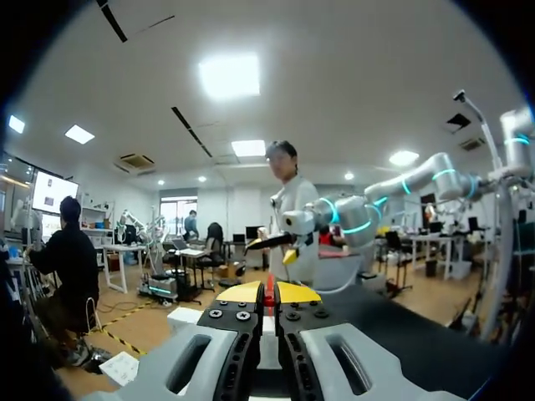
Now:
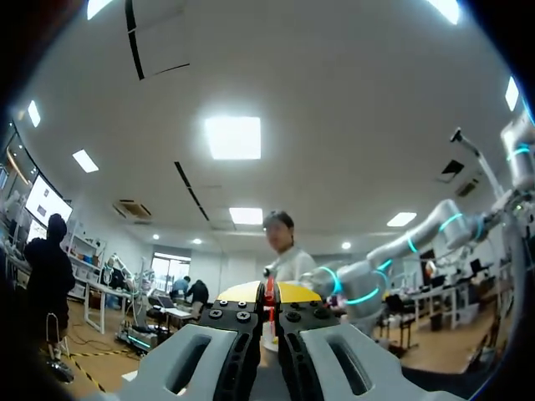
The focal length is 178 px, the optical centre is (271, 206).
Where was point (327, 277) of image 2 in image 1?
[326, 208]
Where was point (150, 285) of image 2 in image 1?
[162, 231]
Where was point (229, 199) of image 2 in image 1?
[230, 133]
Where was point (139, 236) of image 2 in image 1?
[144, 187]
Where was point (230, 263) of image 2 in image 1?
[236, 195]
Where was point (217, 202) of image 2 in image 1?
[219, 138]
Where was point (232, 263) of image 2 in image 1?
[238, 195]
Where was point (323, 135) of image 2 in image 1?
[323, 70]
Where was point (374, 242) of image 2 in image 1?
[375, 176]
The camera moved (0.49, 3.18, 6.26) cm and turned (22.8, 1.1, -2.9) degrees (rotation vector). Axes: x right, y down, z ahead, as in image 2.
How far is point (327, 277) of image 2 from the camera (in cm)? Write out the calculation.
In image 1: (326, 208)
Lens distortion: too large to triangulate
Estimated depth ≈ 47.3 cm
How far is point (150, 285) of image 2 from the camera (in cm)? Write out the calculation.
In image 1: (162, 231)
Lens distortion: too large to triangulate
Estimated depth ≈ 226.3 cm
